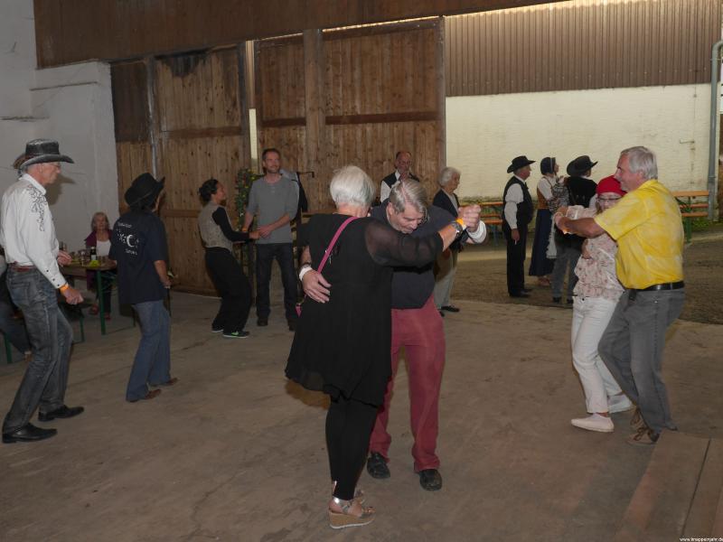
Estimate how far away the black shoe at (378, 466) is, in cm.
329.0
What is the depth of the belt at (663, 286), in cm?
353.0
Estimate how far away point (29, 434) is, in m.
3.705
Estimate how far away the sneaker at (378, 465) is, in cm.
329.0
